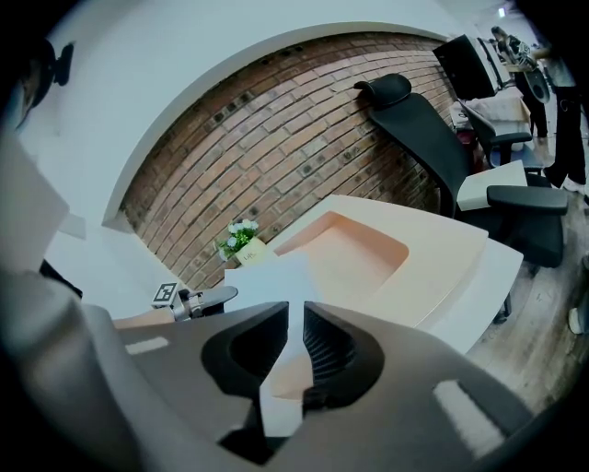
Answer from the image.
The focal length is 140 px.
pixel (336, 287) camera depth - 21 cm
the tray at pixel (355, 254) to pixel (398, 282) straight line - 14 cm
pixel (245, 151)–pixel (236, 126) distance - 12 cm
pixel (402, 296)-pixel (245, 209) closer to camera - pixel (402, 296)
the tray at pixel (355, 254) observed depth - 24 cm
